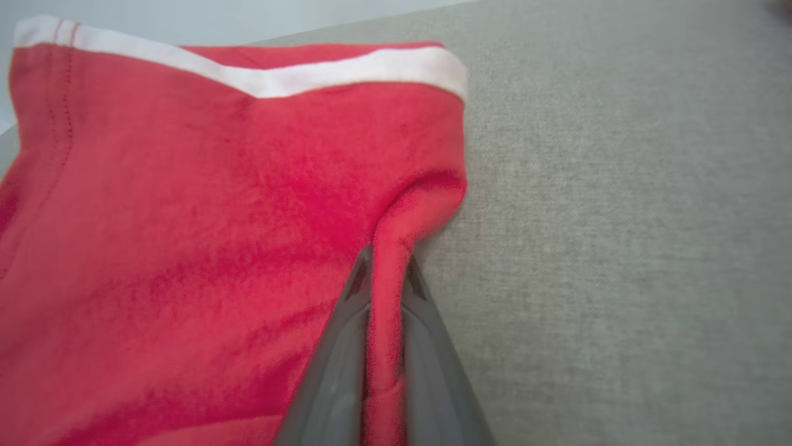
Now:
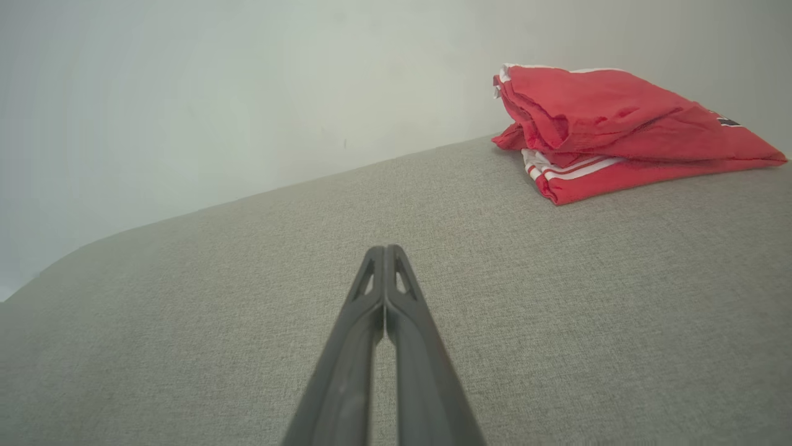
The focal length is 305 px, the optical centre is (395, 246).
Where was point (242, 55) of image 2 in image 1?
out of view
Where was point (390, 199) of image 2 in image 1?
[547, 78]
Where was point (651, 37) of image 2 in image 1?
out of view
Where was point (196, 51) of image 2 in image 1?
out of view
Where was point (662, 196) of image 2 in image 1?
out of view
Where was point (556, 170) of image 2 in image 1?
out of view
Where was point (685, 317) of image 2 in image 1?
out of view
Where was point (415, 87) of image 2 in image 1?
out of view
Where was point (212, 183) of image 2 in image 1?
[222, 25]
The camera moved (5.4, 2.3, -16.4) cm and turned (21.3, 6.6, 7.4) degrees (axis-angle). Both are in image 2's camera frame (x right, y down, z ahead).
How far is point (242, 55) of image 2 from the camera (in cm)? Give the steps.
Match in image 1: out of view, so can't triangulate
Estimated depth ≈ 54.0 cm
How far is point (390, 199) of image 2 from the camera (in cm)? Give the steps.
Match in image 1: (547, 78)
Lens distortion: small
With the camera's turn undone = (547, 78) rotated by (-21.3, -6.6, -7.4) degrees = (478, 197)
Disparity in x = 478 − 390 = 88 px
Pixels from centre = 478 − 395 = 83 px
Depth = (focal length × move right − pixels from centre × move ahead) / disparity = (305 × 5.4 − 83 × (-16.4)) / 88 = (1647 − (-1361.2)) / 88 = 3008.2 / 88 = 34.2 cm
